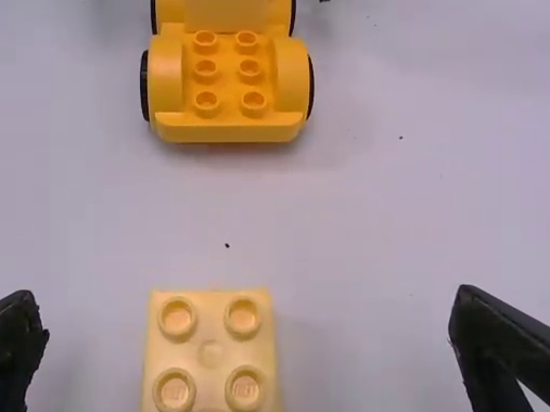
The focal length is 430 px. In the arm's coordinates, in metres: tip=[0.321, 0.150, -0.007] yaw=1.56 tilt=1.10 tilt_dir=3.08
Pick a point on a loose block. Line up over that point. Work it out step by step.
Loose block: at (209, 352)
Where the gripper would land: (242, 327)
Offset right in the picture ≈ -0.008 m
Offset up in the picture ≈ -0.006 m
Picture right, in the arm's axes = (cos(yaw), sin(yaw)) = (cos(1.56), sin(1.56)) = (0.011, 1.000)
Picture up, in the arm's axes = (-sin(yaw), cos(yaw)) = (-1.000, 0.011)
Move = offset right * picture right + offset up * picture up = -0.008 * (0.011, 1.000) + (-0.006) * (-1.000, 0.011) = (0.006, -0.008) m
New position = tip + move = (0.321, 0.150) + (0.006, -0.008) = (0.327, 0.142) m
Length of the move = sqrt(0.006^2 + (-0.008)^2) = 0.010 m
Lined up before moving (within 0.02 m)? 0.010 < 0.02, so yes
